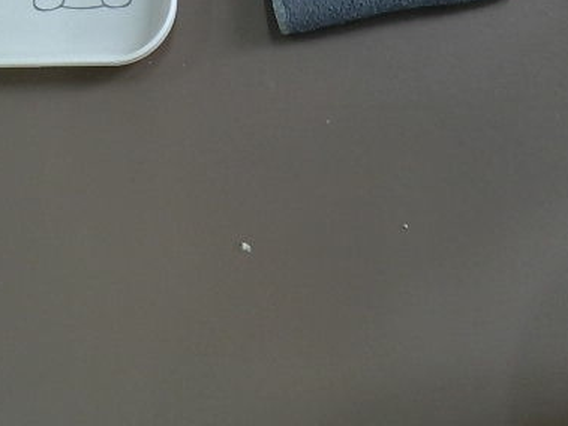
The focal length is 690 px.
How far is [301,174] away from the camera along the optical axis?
367 millimetres

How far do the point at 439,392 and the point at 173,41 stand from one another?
0.768ft

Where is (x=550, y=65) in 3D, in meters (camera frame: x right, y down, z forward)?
(0.134, -0.074, 0.354)

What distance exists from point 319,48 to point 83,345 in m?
0.206

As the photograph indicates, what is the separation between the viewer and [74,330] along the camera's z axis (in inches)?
14.81

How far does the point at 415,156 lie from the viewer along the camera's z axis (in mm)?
359

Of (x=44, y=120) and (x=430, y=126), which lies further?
(x=44, y=120)

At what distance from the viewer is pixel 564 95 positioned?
13.85 inches

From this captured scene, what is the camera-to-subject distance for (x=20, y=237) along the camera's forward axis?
0.386 meters

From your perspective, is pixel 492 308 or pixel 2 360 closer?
pixel 492 308

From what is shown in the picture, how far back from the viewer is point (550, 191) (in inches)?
13.72

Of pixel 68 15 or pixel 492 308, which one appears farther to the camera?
pixel 68 15

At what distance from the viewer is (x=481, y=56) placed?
14.15 inches

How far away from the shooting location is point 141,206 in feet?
1.239

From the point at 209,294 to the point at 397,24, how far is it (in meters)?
0.174

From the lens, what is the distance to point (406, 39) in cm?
36.6

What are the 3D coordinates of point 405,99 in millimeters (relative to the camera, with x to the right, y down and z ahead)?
(63, -59, 363)

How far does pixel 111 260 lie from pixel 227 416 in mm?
105

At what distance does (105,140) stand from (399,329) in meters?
0.189

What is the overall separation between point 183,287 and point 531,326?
0.582 feet

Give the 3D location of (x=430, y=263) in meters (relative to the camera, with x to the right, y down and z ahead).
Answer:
(0.074, 0.025, 0.353)
